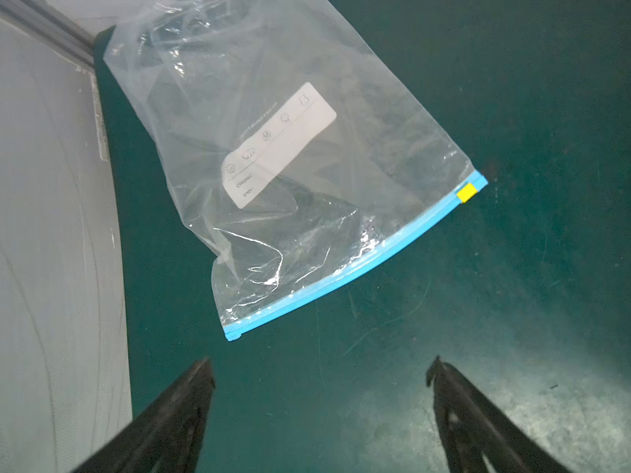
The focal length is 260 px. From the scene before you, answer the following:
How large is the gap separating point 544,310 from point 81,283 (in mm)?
482

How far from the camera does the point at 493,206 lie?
0.728 ft

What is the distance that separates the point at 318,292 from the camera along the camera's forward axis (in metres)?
0.26

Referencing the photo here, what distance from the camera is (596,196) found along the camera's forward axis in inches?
7.96

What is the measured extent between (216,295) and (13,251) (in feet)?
0.68

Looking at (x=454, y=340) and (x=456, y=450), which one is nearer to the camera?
(x=456, y=450)

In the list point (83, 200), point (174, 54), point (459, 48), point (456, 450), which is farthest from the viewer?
point (83, 200)

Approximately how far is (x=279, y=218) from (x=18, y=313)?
0.27m

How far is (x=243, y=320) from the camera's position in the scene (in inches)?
10.81

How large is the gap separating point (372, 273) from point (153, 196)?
0.27 meters

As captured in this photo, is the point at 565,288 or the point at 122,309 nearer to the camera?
the point at 565,288

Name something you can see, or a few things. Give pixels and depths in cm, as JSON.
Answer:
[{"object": "bench", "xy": [523, 287], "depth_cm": 21.3}, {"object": "zip-top bag", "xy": [358, 172], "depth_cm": 25.2}]

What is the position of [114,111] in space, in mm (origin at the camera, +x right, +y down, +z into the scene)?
(-254, -149, 342)

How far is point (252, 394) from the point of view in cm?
27.4

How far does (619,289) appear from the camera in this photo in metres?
0.20

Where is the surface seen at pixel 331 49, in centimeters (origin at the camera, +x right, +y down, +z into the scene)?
(1.7, -18.1, 26.8)

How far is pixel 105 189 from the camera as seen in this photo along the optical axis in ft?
1.24

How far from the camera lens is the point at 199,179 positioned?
0.30 meters
